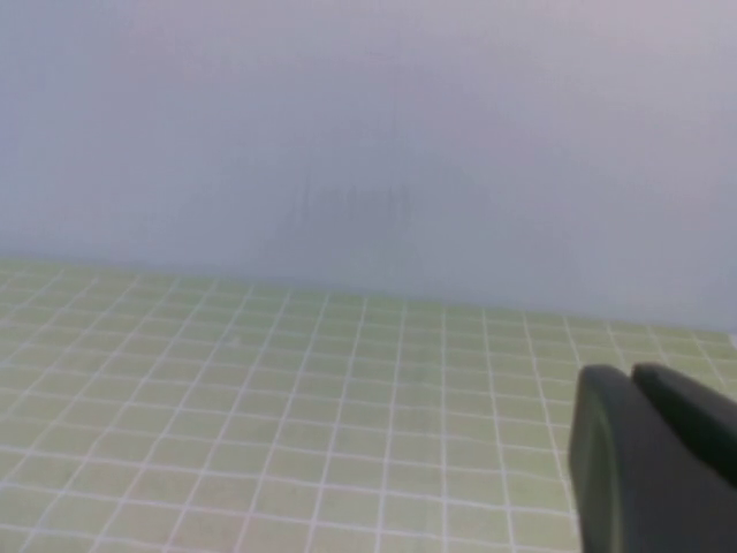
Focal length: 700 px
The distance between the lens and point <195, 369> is 705 mm.
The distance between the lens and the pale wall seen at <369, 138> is 766 mm.
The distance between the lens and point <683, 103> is 702 mm.
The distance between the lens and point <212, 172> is 813 mm.
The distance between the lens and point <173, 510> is 528 mm.
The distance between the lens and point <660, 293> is 795 mm.
